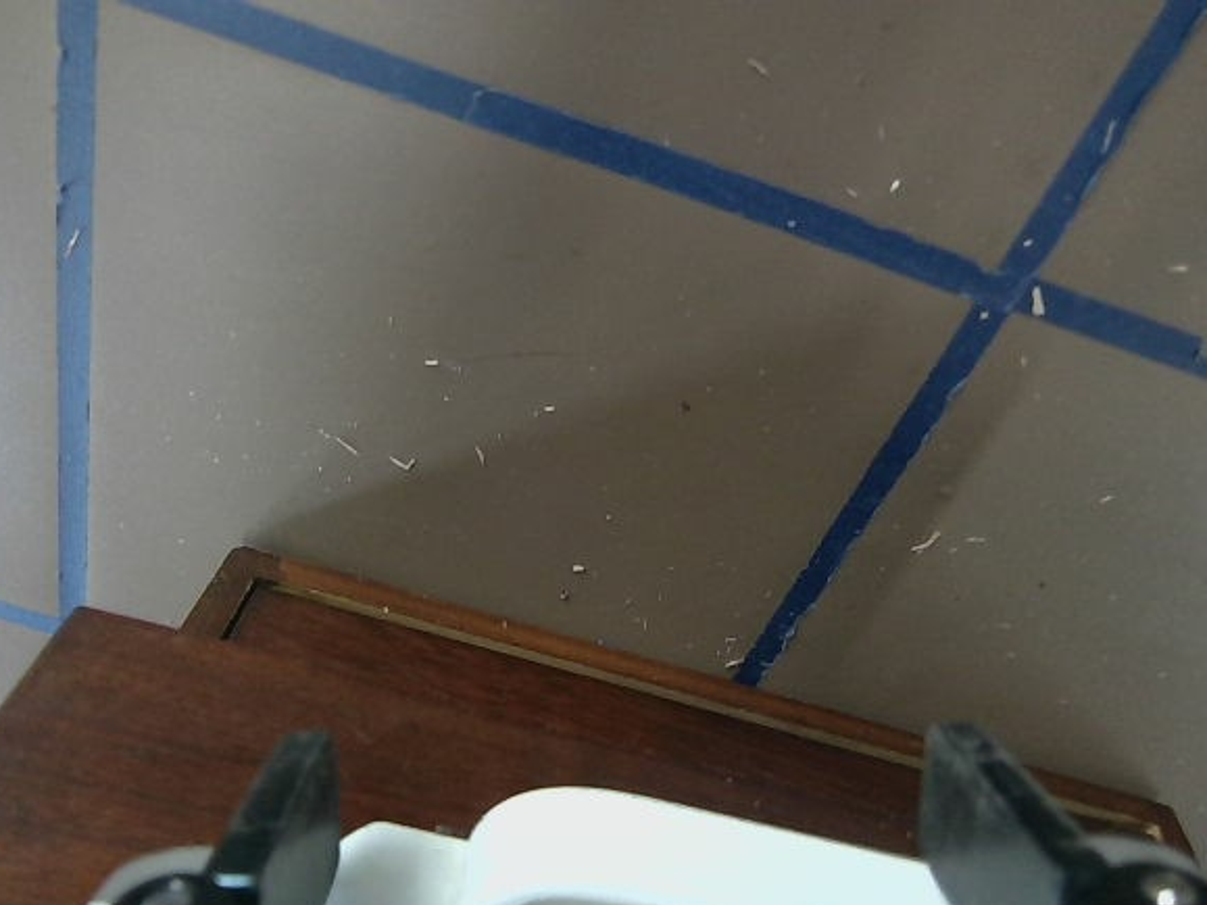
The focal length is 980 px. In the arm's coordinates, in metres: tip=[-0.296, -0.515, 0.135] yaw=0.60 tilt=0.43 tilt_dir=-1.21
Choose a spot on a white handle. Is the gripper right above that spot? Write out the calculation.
White handle: at (597, 845)
Spot straight below the gripper: (659, 347)
Error right in the picture ≈ -0.004 m
Error up in the picture ≈ -0.017 m
Picture right, in the arm's axes = (cos(yaw), sin(yaw)) = (cos(0.60), sin(0.60)) = (0.825, 0.565)
Picture up, in the arm's axes = (-sin(yaw), cos(yaw)) = (-0.565, 0.825)
Move = error right × picture right + error up × picture up = -0.004 × (0.825, 0.565) + (-0.017) × (-0.565, 0.825) = (0.006, -0.016) m
Target = tip + move = (-0.296, -0.515) + (0.006, -0.016) = (-0.290, -0.531) m
Length of the move = √(0.006² + (-0.016)²) = 0.017 m
Lined up (within 0.02 m)? 0.017 < 0.02, so yes
